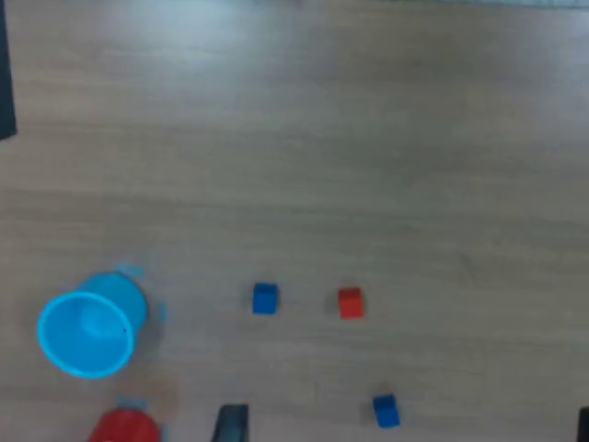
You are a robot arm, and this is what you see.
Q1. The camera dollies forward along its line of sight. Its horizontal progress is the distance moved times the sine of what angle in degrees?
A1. 18°.

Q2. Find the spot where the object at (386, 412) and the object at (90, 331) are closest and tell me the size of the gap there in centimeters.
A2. 28 centimetres.

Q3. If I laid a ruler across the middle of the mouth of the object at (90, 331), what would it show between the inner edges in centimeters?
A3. 9 centimetres.

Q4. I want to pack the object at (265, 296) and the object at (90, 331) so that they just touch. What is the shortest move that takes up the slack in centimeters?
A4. 12 centimetres.

